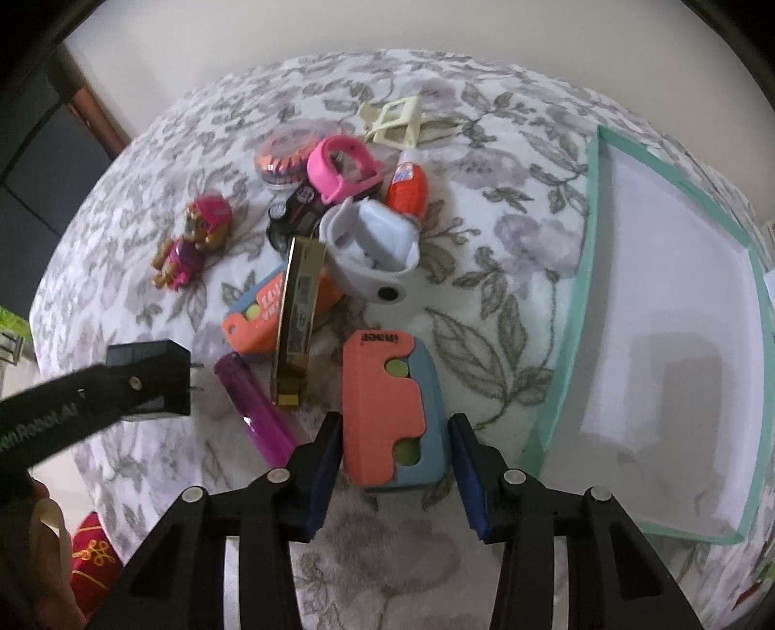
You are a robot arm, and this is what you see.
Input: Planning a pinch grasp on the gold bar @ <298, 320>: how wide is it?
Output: I'd say 16 millimetres.
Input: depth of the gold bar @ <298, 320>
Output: About 127 millimetres from the camera.
